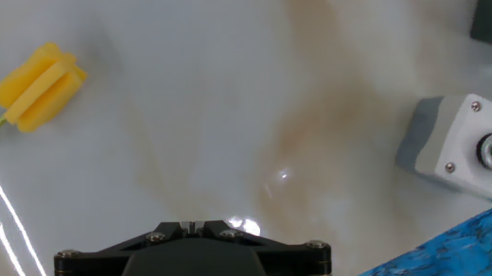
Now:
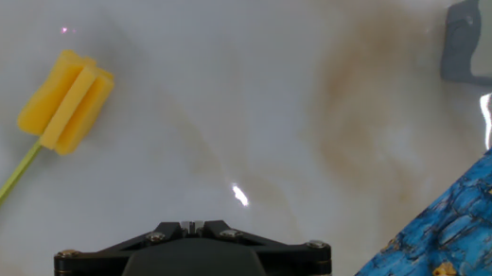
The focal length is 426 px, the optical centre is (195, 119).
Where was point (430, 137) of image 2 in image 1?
[366, 216]
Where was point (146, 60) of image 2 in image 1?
[121, 70]
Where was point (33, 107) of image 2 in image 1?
[6, 83]
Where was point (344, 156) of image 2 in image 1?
[278, 208]
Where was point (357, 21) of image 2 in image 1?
[325, 87]
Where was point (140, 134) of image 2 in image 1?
[97, 133]
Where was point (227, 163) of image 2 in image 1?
[167, 182]
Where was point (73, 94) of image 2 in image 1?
[40, 82]
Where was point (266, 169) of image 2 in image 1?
[201, 198]
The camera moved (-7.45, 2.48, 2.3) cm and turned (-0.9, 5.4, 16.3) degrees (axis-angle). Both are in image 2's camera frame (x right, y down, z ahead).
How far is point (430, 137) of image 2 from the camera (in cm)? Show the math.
Same point in image 1: (366, 216)
Lens distortion: small
Without the rotation = (366, 216) rotated by (0.9, -5.4, -16.3) degrees = (339, 161)
Shift in x = 339 - 430 = -91 px
Pixels from centre = 339 - 195 = 144 px
Depth = (focal length * move right - pixels from centre * move ahead) / shift = (426 * (-7.45) - 144 * 2.3) / (-91) = (-3173.7 - 331.2) / (-91) = -3504.9 / (-91) = 38.5 cm
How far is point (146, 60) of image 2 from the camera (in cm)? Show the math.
Same point in image 1: (121, 70)
Lens distortion: small
Without the rotation = (121, 70) rotated by (0.9, -5.4, -16.3) degrees = (67, 91)
Shift in x = 67 - 146 = -79 px
Pixels from centre = 67 - 195 = -128 px
Depth = (focal length * move right - pixels from centre * move ahead) / shift = (426 * (-7.45) - (-128) * 2.3) / (-79) = (-3173.7 - (-294.4)) / (-79) = -2879.3 / (-79) = 36.4 cm
